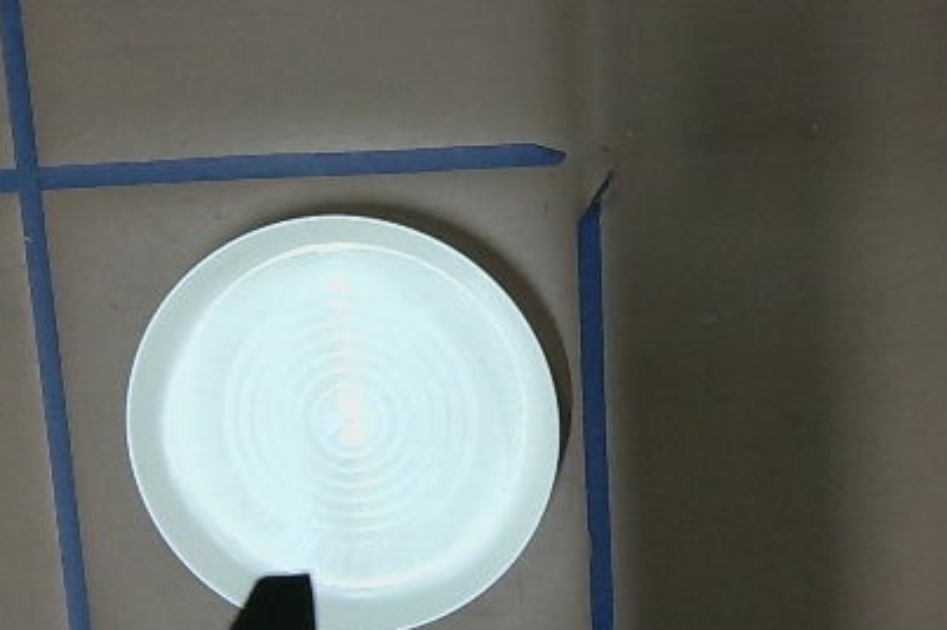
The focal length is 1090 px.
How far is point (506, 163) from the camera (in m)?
0.453
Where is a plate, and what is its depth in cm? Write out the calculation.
Location: (344, 412)
Edges: (137, 354), (549, 491)
Apparent size = √((549 - 137)² + (491 - 354)²) = 434 px
Physical size ≈ 18.4 cm
Depth = focal length × physical size / apparent size = 1090 × 18.4 / 434 = 46.2 cm
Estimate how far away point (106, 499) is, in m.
0.484
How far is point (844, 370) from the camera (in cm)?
46.0
